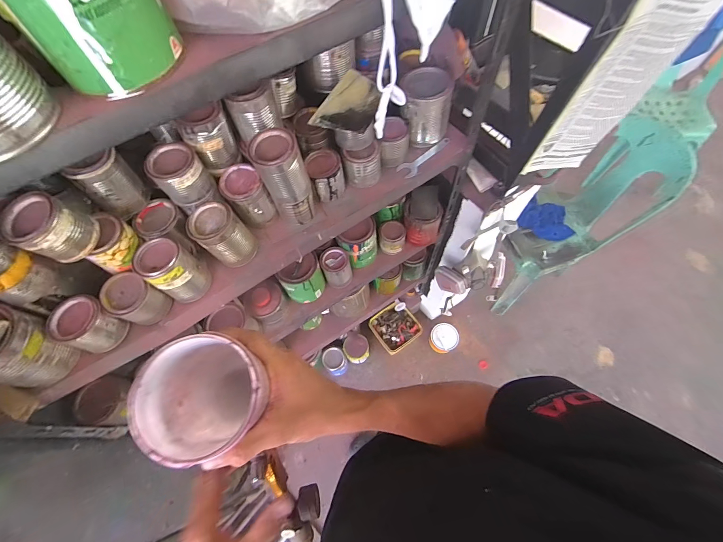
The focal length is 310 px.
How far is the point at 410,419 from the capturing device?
1.199 feet

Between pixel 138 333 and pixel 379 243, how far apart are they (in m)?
0.59

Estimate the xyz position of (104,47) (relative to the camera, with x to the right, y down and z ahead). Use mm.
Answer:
(-200, -174, 243)

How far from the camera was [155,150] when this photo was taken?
483 millimetres

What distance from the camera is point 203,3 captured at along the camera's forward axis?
0.858 feet

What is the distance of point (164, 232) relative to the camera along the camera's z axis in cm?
51.5

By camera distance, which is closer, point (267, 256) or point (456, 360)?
point (267, 256)

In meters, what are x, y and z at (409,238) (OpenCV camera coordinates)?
(0.138, -0.093, 0.894)

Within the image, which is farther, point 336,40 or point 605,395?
point 605,395

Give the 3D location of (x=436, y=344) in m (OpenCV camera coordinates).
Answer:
(0.347, 0.340, 1.452)

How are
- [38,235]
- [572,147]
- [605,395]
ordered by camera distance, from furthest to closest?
[605,395] > [572,147] > [38,235]

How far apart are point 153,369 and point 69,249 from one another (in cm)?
30.2

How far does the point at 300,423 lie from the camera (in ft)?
1.03

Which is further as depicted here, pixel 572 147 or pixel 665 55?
pixel 572 147

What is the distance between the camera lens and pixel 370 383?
147.8 centimetres

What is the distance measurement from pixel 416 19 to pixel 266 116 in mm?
262

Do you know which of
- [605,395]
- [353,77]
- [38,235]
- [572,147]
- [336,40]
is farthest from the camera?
[605,395]

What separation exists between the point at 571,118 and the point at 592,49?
141mm

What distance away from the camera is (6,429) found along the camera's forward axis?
552 mm

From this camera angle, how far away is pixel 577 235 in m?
1.31

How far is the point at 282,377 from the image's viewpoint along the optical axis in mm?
321

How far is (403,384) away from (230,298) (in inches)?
44.06

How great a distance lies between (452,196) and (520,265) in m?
0.63
